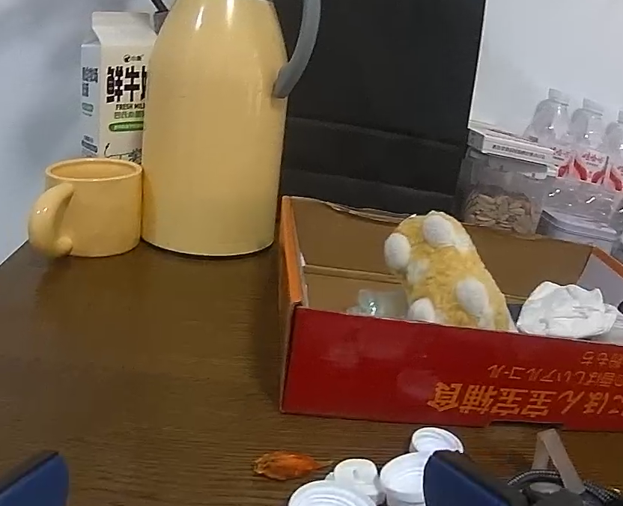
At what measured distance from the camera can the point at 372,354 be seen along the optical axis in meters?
0.303

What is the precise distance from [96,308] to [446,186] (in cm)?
44.3

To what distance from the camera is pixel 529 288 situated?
1.804ft

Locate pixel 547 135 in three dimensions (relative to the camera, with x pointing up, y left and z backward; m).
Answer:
(0.174, -0.341, -0.744)

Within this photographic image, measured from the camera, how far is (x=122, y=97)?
1.830 ft

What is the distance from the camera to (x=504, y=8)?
27.97 inches

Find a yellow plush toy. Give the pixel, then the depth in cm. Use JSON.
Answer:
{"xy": [457, 271], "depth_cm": 32.3}

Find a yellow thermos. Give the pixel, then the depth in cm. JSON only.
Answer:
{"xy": [217, 117], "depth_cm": 49.1}

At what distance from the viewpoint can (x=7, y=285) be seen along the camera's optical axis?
1.389ft

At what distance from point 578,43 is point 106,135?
0.666 m

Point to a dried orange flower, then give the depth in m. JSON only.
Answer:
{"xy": [284, 465], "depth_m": 0.264}

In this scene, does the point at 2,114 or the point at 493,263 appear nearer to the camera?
the point at 493,263

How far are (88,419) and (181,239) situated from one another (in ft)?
0.857

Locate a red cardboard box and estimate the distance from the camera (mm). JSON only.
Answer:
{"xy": [475, 394], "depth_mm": 319}

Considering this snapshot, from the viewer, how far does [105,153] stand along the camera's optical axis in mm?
571

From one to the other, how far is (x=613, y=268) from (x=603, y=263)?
19 mm

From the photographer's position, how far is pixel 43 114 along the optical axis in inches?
28.57

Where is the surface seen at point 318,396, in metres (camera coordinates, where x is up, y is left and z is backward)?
(-0.082, -0.005, -0.314)

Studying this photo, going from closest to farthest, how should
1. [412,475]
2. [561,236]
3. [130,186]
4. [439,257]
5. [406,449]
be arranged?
1. [412,475]
2. [406,449]
3. [439,257]
4. [130,186]
5. [561,236]

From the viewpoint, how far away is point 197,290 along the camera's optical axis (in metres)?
0.464

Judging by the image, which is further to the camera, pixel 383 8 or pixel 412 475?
pixel 383 8
